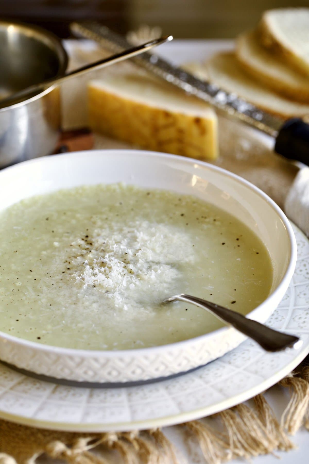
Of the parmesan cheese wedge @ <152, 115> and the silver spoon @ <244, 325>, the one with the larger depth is the parmesan cheese wedge.
